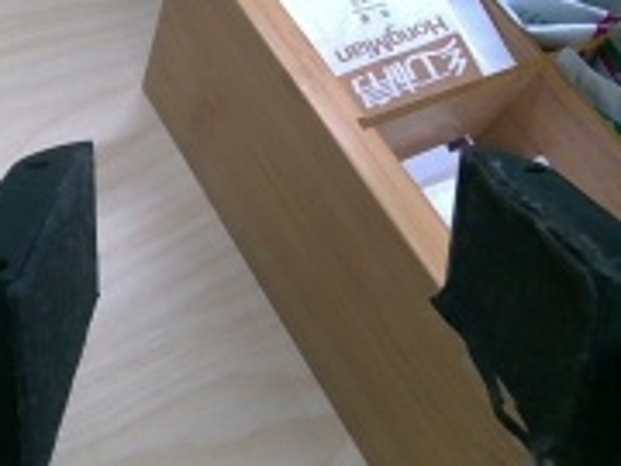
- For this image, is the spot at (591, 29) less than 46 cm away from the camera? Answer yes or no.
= yes
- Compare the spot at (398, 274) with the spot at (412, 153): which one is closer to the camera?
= spot at (398, 274)
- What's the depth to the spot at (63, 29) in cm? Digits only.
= 26.6
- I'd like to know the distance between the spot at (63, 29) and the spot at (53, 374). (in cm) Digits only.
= 21.6
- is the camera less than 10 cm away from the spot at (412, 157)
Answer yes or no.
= no
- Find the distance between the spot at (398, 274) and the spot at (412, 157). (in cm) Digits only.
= 4.9
